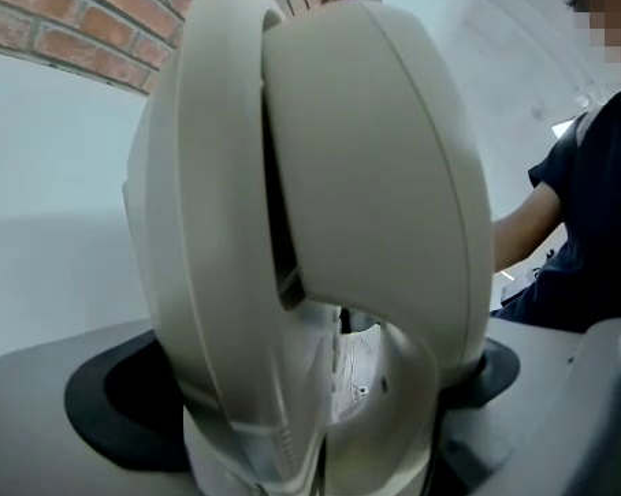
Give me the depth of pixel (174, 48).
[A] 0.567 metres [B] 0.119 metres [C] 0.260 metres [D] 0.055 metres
[C]
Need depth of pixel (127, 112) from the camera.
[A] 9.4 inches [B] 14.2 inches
[A]
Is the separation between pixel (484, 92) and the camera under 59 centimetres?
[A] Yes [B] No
[B]
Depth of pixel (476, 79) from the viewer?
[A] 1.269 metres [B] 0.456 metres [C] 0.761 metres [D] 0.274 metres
[A]
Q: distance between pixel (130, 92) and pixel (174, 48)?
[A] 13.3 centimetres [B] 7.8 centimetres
[A]
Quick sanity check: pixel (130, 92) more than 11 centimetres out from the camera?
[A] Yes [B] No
[A]
